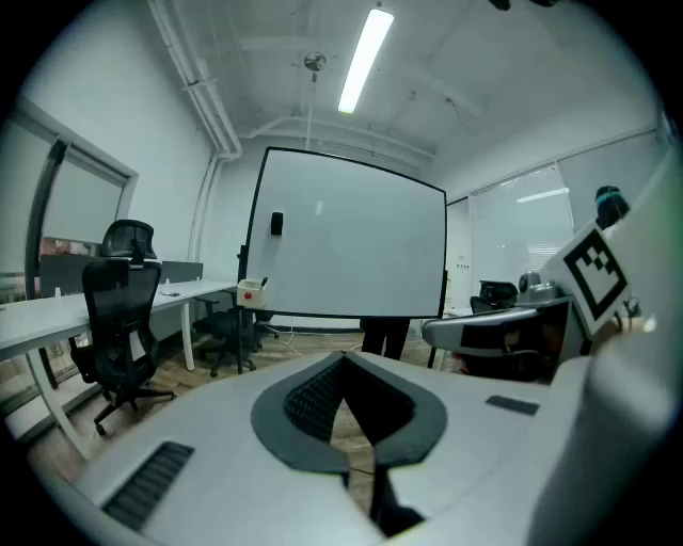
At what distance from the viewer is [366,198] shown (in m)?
0.85

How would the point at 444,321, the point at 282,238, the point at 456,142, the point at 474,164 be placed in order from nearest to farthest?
the point at 444,321
the point at 282,238
the point at 474,164
the point at 456,142

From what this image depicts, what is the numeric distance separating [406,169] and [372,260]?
3.06 m

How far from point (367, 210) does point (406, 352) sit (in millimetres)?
2197

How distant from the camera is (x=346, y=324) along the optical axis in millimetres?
2733

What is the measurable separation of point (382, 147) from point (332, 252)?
2.96m

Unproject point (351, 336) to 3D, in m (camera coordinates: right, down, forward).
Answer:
(0.178, 1.109, 2.694)

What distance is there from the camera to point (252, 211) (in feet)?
2.36

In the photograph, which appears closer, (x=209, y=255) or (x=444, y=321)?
(x=444, y=321)

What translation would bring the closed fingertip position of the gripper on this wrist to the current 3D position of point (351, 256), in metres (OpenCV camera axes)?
(0.046, -0.140, 0.728)

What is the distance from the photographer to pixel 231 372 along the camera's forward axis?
4.125 ft

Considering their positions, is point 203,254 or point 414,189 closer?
point 414,189

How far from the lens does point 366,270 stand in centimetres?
85.9

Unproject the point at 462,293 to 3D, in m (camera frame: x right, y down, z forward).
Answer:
(1.819, 0.314, 2.080)

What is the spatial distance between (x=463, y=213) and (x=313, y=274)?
8.566ft

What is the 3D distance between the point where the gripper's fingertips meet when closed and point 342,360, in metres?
0.01

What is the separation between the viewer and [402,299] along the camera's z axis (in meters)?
0.92

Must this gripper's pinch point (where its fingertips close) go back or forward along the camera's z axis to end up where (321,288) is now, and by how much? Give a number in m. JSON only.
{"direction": "forward", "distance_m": 0.698}

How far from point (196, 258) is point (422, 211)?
112.36 inches

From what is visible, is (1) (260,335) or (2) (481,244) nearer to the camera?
(2) (481,244)

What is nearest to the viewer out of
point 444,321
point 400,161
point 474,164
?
point 444,321

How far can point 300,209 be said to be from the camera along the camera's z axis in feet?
2.52

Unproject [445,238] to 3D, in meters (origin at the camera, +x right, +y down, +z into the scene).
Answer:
(0.715, -0.239, 0.984)

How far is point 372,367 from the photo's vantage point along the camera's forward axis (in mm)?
83

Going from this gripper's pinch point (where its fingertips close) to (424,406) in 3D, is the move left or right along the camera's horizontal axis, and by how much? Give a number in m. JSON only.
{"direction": "right", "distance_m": 0.024}

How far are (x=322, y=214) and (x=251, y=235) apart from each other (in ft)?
1.22

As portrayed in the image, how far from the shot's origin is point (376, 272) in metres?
0.87
